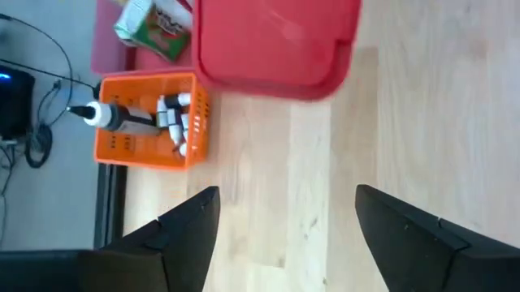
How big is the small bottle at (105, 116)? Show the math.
True span ≈ 10.2 cm
Edge pixels: (67, 110), (155, 124)
Span in pixels = √((155 - 67)² + (124 - 110)²) = 89 px
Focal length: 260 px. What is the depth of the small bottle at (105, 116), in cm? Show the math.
Distance = focal length · true span / span in pixels = 260 · 10.2 / 89 = 29.8 cm
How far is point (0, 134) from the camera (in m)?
1.79
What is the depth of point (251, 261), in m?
0.31
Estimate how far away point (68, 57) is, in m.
1.78
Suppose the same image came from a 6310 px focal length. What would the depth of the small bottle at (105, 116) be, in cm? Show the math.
Distance = focal length · true span / span in pixels = 6310 · 10.2 / 89 = 723.2 cm
